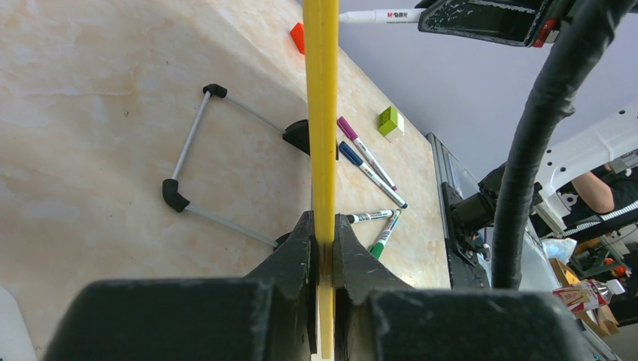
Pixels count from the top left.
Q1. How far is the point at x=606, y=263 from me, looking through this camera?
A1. That's 452.5cm.

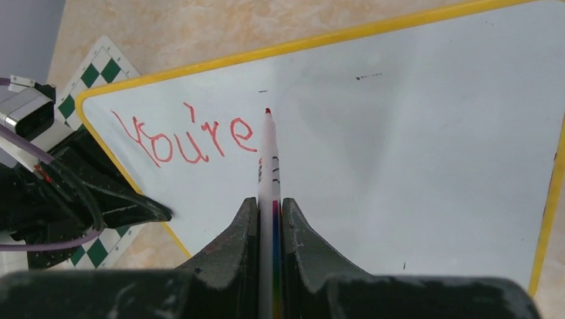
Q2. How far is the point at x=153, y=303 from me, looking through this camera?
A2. That's 3.3cm.

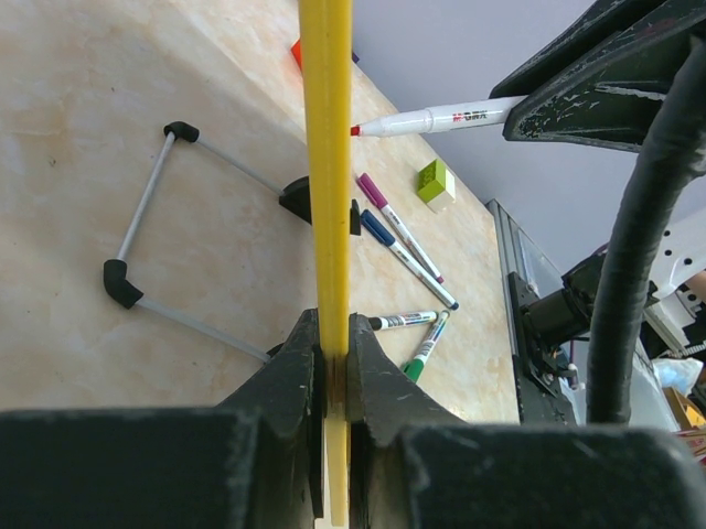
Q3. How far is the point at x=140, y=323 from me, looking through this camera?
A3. That's 23.3cm.

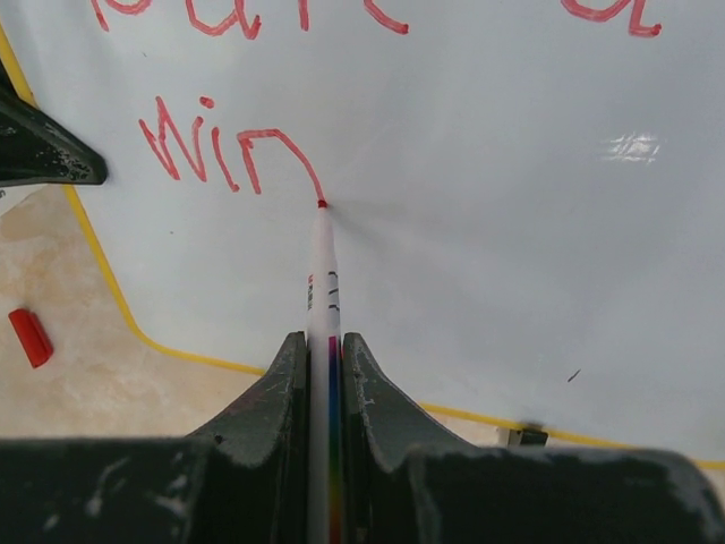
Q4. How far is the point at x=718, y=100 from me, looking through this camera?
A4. That's 14.0cm.

